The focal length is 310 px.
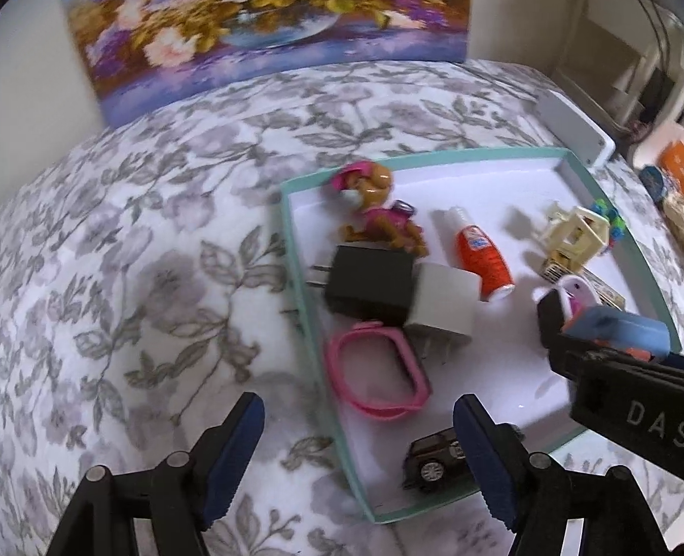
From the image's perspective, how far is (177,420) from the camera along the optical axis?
6.98 inches

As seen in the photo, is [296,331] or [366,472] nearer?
[366,472]

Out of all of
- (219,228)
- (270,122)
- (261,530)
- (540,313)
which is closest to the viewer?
(261,530)

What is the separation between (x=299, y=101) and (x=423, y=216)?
0.227 m

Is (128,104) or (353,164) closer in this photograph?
(353,164)

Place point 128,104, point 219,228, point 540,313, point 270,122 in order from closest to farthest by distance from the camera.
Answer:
point 540,313 < point 219,228 < point 270,122 < point 128,104

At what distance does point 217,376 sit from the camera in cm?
19.1

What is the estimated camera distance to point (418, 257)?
209 mm

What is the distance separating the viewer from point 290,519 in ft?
0.476

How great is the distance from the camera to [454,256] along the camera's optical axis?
0.221m

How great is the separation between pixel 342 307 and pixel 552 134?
0.363 meters

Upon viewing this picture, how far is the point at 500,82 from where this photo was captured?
36.6 cm

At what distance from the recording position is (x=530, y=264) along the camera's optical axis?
215 mm

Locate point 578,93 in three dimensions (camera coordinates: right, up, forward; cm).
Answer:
(44.2, 37.5, 39.1)

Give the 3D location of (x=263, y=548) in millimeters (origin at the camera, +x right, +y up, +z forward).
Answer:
(-52, -165, 135)

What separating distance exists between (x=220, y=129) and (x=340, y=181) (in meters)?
0.189

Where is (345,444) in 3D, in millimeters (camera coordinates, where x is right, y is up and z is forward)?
(1, -87, 148)

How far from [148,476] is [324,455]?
0.413ft

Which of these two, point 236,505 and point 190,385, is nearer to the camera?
point 236,505

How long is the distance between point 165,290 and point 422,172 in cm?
23.4

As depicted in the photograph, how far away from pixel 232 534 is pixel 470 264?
24.3cm

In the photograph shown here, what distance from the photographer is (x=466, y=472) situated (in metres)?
0.133

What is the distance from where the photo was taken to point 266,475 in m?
0.160
